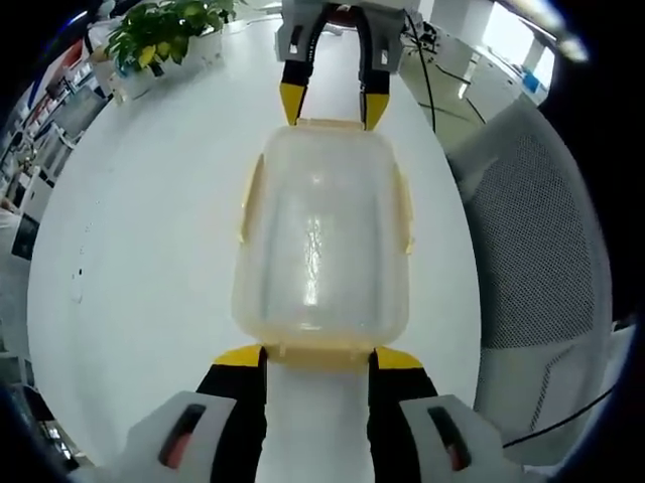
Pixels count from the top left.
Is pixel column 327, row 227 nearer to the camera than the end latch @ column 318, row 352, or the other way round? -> the end latch @ column 318, row 352
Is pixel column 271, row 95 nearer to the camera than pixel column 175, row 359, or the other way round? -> pixel column 175, row 359
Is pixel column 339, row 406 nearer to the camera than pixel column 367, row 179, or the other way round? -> pixel column 339, row 406
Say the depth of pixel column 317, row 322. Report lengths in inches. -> roughly 6.7 inches
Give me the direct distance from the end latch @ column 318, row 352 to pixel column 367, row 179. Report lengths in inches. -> roughly 7.2 inches
